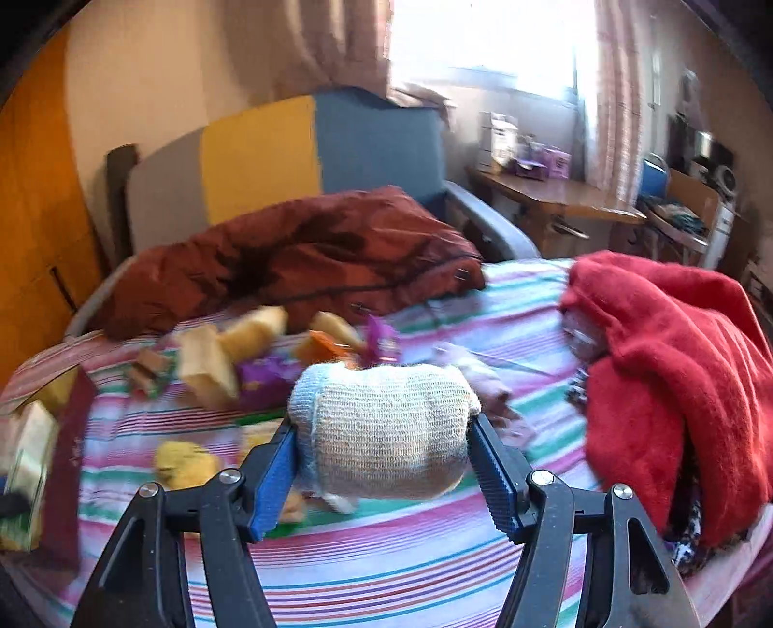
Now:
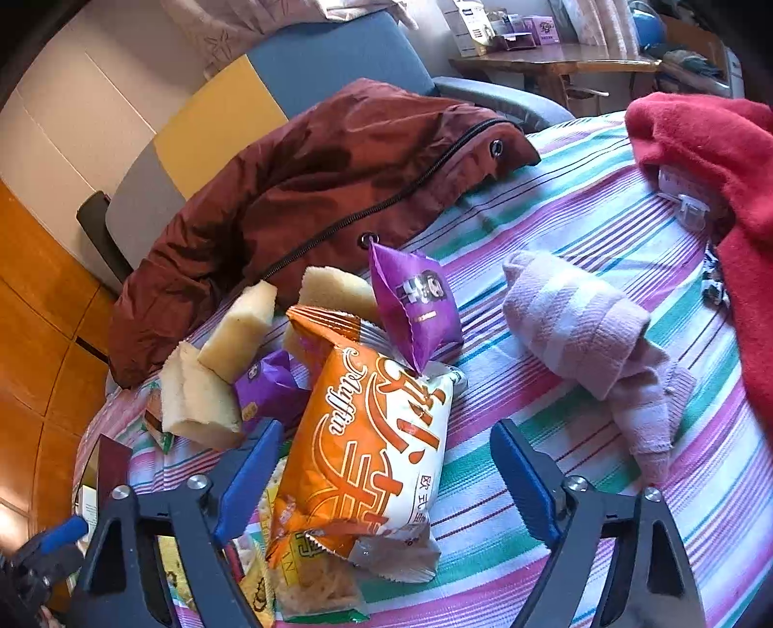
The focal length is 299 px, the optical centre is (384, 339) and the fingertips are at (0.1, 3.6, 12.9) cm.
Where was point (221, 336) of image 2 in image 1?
[240, 331]
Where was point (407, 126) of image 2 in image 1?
[409, 238]
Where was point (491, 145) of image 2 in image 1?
[457, 271]
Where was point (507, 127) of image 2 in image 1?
[472, 261]
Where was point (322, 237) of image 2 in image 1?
[329, 293]
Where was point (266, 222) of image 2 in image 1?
[293, 266]
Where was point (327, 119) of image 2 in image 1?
[360, 212]
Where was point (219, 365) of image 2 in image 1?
[233, 350]
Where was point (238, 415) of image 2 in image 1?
[238, 387]
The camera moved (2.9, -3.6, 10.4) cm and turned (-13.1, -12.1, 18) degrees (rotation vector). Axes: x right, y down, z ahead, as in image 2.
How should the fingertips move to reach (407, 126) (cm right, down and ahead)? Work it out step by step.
In image 1: (409, 238)
Lens distortion: too large to triangulate
Estimated depth ≈ 20.7 cm
Right of the camera ≈ 1.9 cm
Down from the camera ≈ -18.2 cm
From the fingertips = (right, down, depth) - fingertips = (1.9, -18.2, 20.7) - (0.1, 3.6, 12.9) = (1.8, -21.8, 7.8) cm
Between the fingers? no
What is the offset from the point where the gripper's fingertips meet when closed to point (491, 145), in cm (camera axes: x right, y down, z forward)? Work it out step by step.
In image 1: (457, 271)
Lens distortion: too large to triangulate
Estimated depth ≈ 18.1 cm
Right of the camera ≈ 8.1 cm
Down from the camera ≈ -14.8 cm
From the fingertips = (right, down, depth) - fingertips = (8.1, -14.8, 18.1) - (0.1, 3.6, 12.9) = (8.0, -18.4, 5.2) cm
Between the fingers? no
